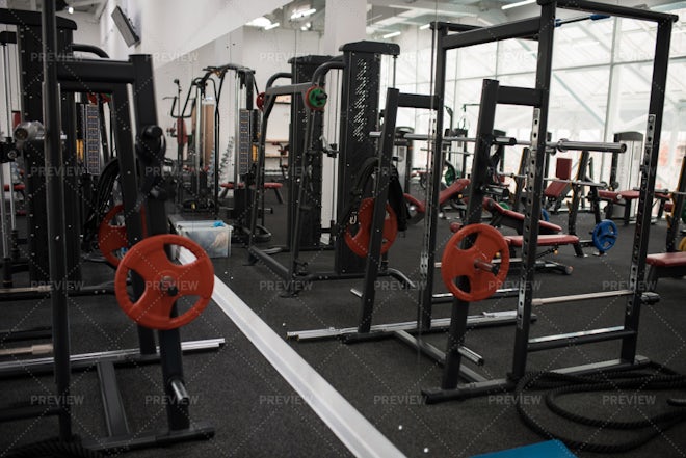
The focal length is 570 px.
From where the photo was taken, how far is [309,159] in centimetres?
404

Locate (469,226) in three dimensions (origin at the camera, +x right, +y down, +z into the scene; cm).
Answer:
(50, -1, 224)

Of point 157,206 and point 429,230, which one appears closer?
point 157,206

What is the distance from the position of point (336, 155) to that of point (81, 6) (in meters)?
6.00

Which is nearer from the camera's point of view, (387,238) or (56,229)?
(56,229)

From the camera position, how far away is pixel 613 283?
486 centimetres

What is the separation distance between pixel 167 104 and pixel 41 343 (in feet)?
15.6

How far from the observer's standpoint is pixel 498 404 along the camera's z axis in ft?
8.07

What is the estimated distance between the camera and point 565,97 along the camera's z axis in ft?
27.9

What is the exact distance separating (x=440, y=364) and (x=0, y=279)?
3211mm

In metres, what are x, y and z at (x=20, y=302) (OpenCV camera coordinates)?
(-2.07, 0.47, 3.67)

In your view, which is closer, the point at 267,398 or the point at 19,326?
the point at 267,398

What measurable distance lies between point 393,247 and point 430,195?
285 centimetres

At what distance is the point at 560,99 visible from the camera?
855cm

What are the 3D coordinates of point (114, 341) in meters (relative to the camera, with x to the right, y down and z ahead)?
(-1.23, 0.61, 3.09)

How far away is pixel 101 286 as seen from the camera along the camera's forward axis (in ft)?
12.5

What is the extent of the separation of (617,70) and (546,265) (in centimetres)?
423

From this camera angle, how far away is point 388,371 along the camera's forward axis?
2793 millimetres

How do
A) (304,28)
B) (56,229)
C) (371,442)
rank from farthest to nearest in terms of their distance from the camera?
(304,28), (371,442), (56,229)

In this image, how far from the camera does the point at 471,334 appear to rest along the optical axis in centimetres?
338

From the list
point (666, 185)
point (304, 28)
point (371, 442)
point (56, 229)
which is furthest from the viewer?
point (666, 185)

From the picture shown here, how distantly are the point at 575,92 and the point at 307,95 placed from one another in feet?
20.1

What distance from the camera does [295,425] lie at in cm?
224
